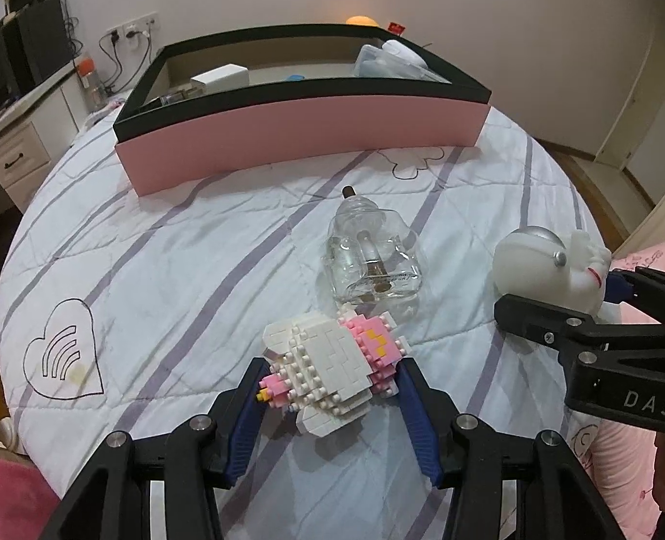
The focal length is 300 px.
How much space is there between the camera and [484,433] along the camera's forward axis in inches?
2.56

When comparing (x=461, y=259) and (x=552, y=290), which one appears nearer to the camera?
(x=552, y=290)

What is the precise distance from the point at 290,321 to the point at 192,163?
0.129m

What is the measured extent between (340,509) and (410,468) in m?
0.033

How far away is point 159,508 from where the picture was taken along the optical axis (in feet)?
0.254

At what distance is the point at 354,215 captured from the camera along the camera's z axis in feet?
0.534

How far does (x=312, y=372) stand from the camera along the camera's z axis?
0.095m

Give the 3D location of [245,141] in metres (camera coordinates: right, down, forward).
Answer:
(-0.056, -0.085, 0.178)

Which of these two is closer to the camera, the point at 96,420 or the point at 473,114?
the point at 96,420

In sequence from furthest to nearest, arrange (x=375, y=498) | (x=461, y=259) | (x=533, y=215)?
1. (x=533, y=215)
2. (x=461, y=259)
3. (x=375, y=498)

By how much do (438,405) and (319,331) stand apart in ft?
0.157

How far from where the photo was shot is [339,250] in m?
0.152

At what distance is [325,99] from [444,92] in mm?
94

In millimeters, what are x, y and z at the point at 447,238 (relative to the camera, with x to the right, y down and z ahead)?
(68, -19, 168)

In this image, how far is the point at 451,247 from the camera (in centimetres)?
16.4

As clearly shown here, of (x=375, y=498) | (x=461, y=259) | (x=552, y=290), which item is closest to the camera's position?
(x=375, y=498)

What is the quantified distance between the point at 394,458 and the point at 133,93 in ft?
0.913

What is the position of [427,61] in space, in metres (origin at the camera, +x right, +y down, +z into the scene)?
(0.101, -0.224, 0.249)

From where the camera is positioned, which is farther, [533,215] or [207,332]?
[533,215]

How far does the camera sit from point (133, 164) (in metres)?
0.155

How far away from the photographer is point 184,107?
144 mm

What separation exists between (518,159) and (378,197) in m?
0.175

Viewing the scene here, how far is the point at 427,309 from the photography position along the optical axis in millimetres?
140
